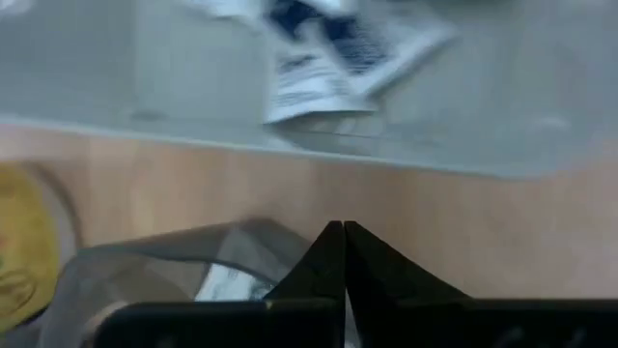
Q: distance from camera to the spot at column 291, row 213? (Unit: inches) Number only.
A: 6.0
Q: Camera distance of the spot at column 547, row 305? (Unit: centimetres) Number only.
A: 3.5
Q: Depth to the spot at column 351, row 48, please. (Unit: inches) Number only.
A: 5.1
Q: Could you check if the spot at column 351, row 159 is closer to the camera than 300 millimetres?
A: yes
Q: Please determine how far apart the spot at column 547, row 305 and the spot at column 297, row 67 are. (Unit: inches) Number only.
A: 5.0
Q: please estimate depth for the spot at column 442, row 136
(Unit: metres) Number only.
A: 0.131
